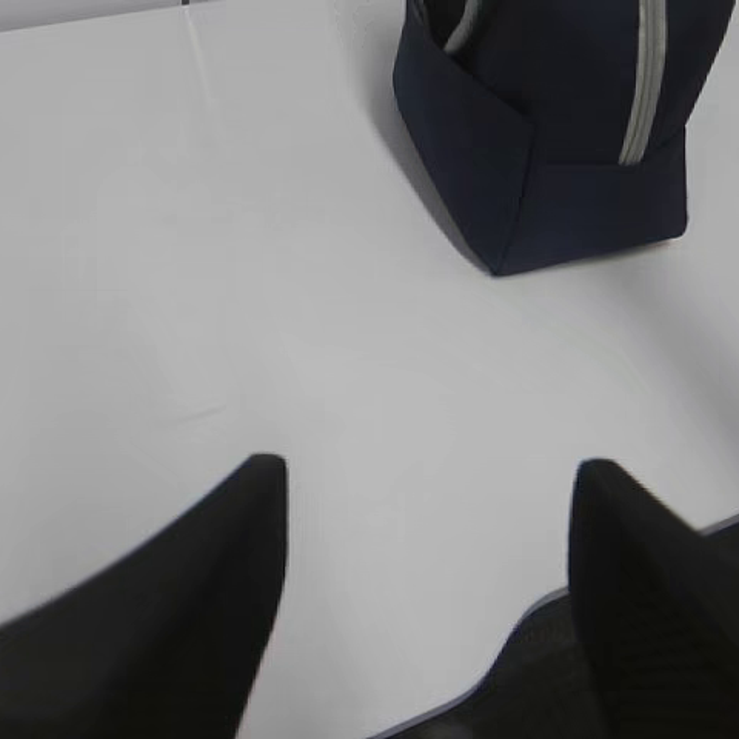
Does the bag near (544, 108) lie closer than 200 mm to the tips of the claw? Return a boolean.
false
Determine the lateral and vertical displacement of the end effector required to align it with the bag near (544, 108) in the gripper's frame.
right 61 mm, up 44 mm
